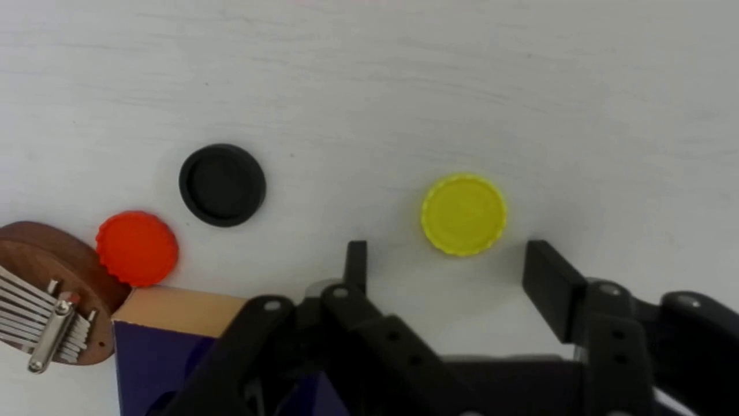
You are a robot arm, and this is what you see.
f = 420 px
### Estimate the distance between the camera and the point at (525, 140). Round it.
15 centimeters

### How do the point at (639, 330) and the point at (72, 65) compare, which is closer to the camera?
the point at (639, 330)

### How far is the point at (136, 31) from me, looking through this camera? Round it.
15 centimeters

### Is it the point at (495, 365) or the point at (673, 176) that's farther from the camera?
the point at (673, 176)

